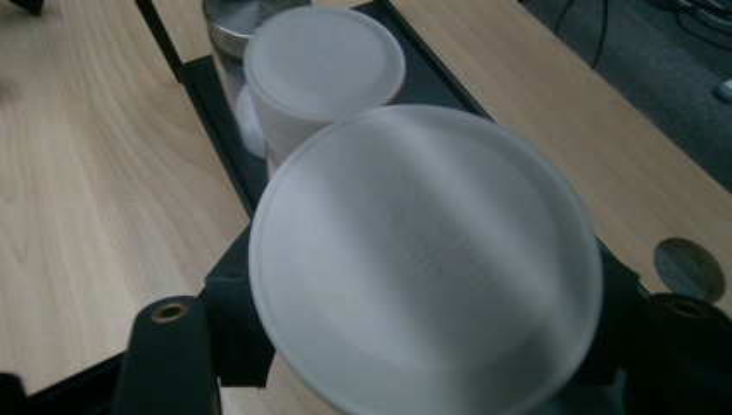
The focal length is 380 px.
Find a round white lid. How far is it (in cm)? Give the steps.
Location: (323, 59)
Edge pixels: (246, 63), (404, 63)
Apparent size = 404 − 246 = 158 px
Actual size ≈ 5.4 cm
Depth = focal length × actual size ÷ apparent size = 380 × 5.4 ÷ 158 = 13.0 cm
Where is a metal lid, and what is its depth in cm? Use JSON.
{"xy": [235, 30], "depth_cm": 17.5}
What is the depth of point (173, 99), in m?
0.297
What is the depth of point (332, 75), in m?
0.124
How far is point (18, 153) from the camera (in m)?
0.267
